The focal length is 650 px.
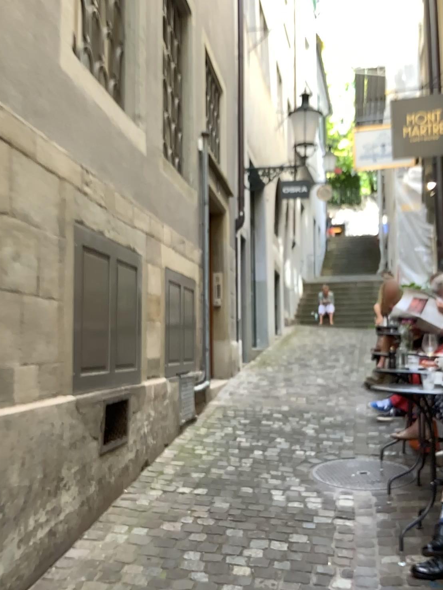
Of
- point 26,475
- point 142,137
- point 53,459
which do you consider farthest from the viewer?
point 142,137

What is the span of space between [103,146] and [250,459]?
238 cm

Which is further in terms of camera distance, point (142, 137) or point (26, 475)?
point (142, 137)

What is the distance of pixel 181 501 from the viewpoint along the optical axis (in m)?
3.74

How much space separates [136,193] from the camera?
4.41 metres

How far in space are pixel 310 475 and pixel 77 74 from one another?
2.82m

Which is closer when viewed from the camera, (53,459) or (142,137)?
(53,459)

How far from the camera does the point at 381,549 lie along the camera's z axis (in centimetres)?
306

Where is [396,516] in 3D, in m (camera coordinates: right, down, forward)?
(0.93, 1.18, 3.46)

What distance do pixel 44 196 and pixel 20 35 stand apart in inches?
27.1

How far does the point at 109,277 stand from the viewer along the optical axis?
3788 mm

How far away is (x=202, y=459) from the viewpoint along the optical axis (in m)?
4.61

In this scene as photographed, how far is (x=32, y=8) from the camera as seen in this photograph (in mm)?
2864

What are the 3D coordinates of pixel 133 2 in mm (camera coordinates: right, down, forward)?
(-614, -2045, 4522)

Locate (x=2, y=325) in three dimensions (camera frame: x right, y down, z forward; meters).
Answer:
(-0.86, 0.12, 2.53)

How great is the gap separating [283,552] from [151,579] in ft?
2.16

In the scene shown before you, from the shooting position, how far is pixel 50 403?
2918mm

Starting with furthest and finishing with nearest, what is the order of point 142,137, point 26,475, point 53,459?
point 142,137 → point 53,459 → point 26,475

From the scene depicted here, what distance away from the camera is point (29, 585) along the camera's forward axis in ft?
8.67

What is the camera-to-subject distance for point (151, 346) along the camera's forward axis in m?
4.66

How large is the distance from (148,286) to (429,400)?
2015mm

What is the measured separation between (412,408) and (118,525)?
209 centimetres
